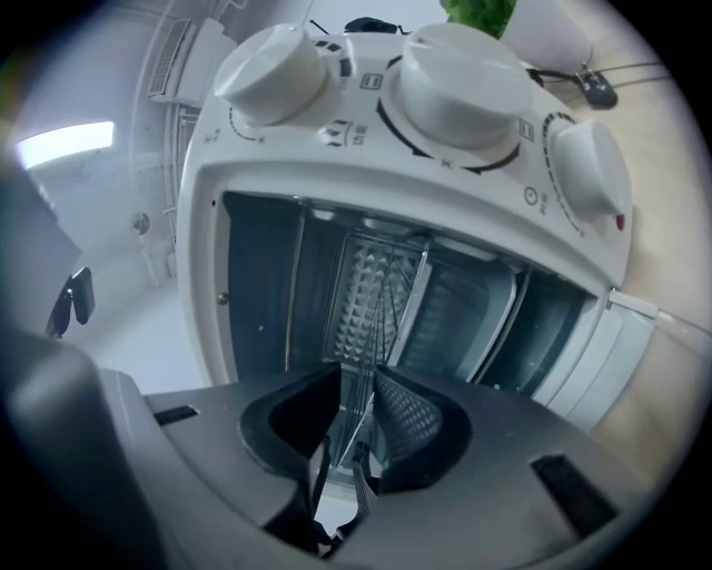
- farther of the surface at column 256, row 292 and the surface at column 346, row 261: The surface at column 346, row 261.
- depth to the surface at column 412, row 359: 11.8 in.
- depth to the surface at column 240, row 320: 3.9 in.
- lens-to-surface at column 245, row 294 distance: 3.9 in.
